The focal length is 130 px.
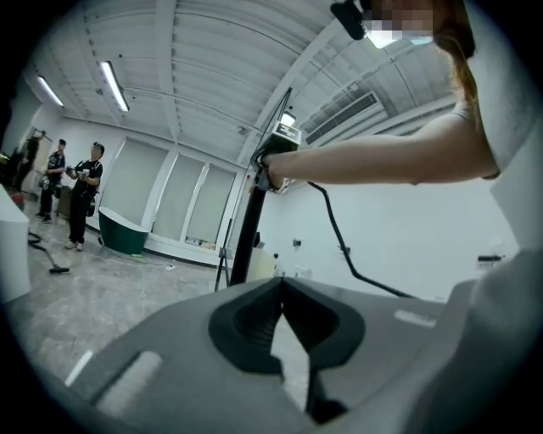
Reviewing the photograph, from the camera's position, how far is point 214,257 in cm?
254.5

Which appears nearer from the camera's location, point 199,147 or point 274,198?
point 199,147

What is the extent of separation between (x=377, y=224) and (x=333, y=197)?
2.869ft

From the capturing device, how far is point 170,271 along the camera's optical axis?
162.3 cm

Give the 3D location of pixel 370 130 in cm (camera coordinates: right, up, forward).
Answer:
(116.6, 103.0, 116.2)

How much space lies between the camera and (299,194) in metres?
2.88

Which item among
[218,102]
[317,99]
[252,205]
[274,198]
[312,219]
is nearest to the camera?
[252,205]

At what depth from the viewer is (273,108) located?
145.2cm

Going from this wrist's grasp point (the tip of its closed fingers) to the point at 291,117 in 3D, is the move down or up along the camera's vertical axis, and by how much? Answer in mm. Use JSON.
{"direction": "up", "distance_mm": 1209}

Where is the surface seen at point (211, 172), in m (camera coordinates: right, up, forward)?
(-1.480, 1.029, 2.783)

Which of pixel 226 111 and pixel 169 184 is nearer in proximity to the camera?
pixel 226 111

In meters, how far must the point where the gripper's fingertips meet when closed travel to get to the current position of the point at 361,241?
1.67

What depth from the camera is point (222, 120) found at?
178.0 cm

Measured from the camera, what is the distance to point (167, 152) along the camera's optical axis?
2285 millimetres

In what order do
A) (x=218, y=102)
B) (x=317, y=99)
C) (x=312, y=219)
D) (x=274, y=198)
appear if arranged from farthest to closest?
(x=274, y=198) → (x=312, y=219) → (x=218, y=102) → (x=317, y=99)

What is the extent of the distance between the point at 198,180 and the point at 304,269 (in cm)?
279.7

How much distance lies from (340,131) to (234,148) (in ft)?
6.86

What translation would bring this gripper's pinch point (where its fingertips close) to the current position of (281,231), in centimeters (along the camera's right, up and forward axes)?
(16.4, -33.2, 290.2)

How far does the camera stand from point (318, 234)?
2.02 metres

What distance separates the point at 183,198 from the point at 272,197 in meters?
2.13

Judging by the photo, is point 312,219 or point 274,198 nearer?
point 312,219

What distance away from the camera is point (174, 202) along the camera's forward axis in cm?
236.0

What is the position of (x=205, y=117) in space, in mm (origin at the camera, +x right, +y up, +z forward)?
(-1168, 1688, 1718)

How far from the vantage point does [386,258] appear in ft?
3.46

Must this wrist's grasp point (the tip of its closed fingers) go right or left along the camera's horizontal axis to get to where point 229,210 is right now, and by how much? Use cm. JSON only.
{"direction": "left", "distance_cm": 101.4}

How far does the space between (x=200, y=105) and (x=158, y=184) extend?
1854 millimetres

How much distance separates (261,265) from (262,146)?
0.31 metres
